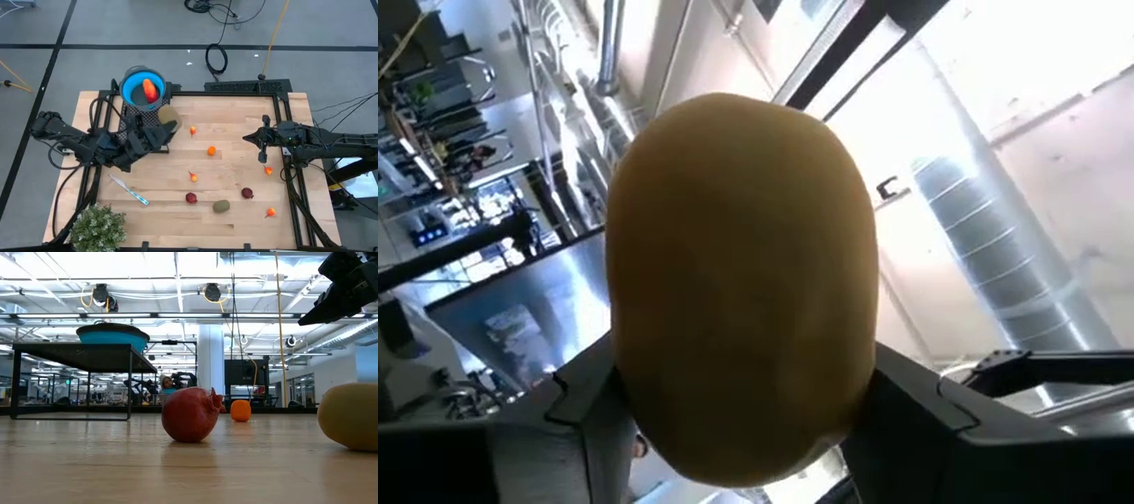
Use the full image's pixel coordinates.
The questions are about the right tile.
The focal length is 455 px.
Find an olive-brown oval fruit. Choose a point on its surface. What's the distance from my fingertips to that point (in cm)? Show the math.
Where the fingertips would meet: pixel (732, 335), depth: about 11.0 cm
Olive-brown oval fruit: pixel (744, 286), depth: about 7.1 cm
Forward = object depth - fingertip depth = 7.1 - 11.0 = -3.9 cm
Right of the fingertips: about -0.2 cm
Down from the fingertips: about -1.4 cm
Distance = sqrt(forward^2 + right^2 + down^2) = sqrt((-3.9)^2 + (-0.2)^2 + (-1.4)^2) = 4.1 cm
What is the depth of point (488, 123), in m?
5.405
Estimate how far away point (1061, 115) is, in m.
1.611
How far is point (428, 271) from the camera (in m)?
1.097
